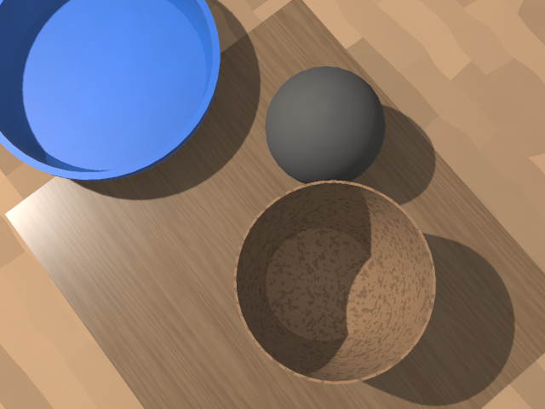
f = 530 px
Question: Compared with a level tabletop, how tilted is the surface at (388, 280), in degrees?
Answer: 74

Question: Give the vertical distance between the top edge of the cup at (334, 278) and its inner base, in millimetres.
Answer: 74

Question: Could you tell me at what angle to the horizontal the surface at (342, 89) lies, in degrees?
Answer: 22

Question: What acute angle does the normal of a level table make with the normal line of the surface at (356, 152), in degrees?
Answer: 50

